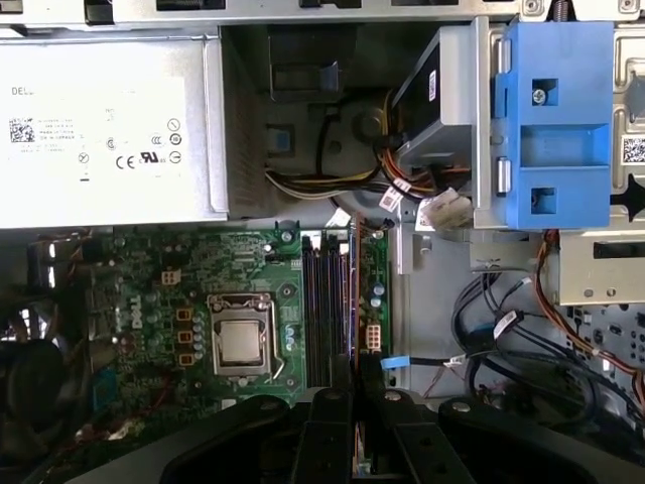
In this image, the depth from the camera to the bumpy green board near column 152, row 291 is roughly 32 cm.
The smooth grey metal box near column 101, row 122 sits 17 cm from the camera.
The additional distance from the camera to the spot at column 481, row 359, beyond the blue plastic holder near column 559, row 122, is 15 cm.
